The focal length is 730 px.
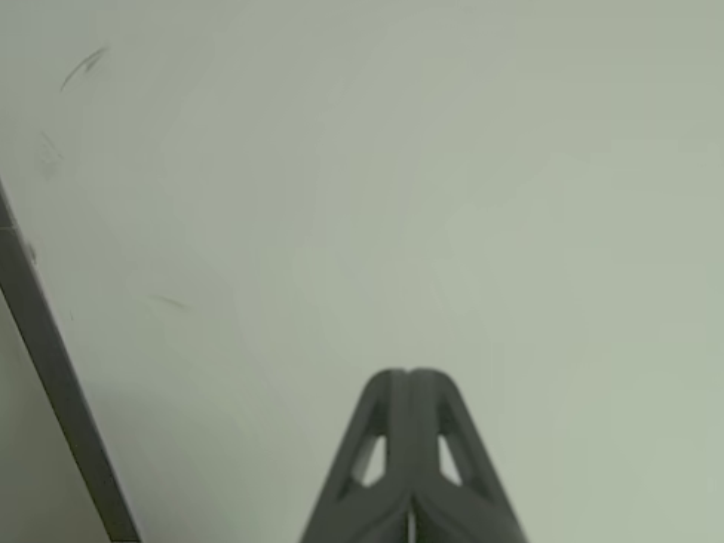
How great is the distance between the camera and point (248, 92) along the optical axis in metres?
0.732

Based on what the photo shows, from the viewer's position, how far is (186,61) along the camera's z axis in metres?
0.725

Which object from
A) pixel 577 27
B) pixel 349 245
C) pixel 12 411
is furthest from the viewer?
pixel 12 411

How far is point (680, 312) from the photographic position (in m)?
0.773

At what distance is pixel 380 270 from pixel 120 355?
12.80 inches

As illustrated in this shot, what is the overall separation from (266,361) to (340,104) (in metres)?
0.308

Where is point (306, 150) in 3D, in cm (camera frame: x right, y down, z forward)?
(-5.4, -12.1, 74.9)

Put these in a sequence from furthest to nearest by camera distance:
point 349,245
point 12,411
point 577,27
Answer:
point 12,411
point 349,245
point 577,27

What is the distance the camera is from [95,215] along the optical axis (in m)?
0.794

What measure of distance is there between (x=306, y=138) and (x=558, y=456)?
0.484 metres

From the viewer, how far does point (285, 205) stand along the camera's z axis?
0.774m

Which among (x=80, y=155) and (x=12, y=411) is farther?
(x=12, y=411)

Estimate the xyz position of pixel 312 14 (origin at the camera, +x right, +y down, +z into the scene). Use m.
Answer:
(-0.044, -0.239, 0.701)

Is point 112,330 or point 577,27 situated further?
point 112,330

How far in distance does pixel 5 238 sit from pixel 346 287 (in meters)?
0.373

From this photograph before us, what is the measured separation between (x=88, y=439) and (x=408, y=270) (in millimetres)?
466

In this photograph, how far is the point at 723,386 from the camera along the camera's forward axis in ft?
2.619

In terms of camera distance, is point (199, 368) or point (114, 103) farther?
point (199, 368)

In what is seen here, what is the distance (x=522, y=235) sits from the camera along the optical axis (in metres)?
0.763

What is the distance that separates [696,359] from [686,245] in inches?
5.60

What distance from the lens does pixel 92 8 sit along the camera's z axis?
0.713 m

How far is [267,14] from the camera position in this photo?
70.4 centimetres

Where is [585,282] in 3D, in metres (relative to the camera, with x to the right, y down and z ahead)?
(0.247, 0.013, 0.775)
